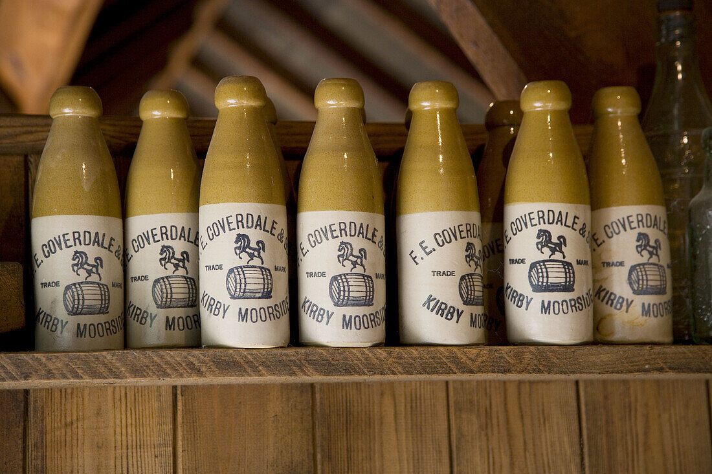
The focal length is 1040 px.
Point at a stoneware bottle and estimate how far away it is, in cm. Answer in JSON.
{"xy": [243, 226], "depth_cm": 78.1}
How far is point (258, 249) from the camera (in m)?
0.780
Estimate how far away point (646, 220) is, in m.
0.834
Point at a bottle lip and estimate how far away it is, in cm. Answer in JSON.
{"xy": [75, 101], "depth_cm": 82.4}
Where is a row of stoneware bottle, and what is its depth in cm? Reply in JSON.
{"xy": [340, 226], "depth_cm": 78.9}
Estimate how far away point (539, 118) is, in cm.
83.2
